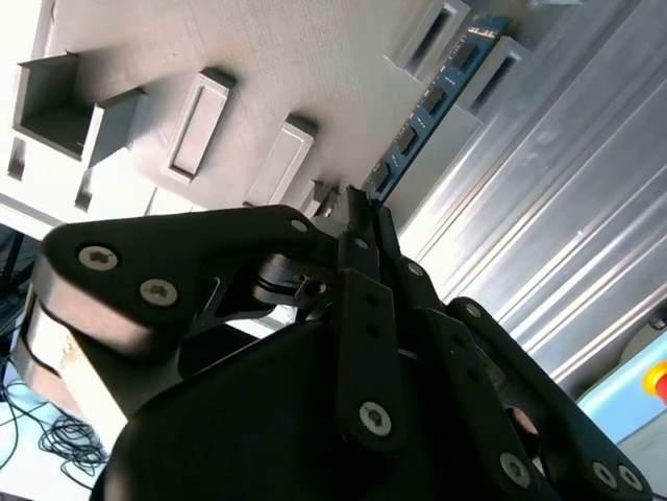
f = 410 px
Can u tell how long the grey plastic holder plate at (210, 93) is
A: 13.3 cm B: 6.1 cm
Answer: B
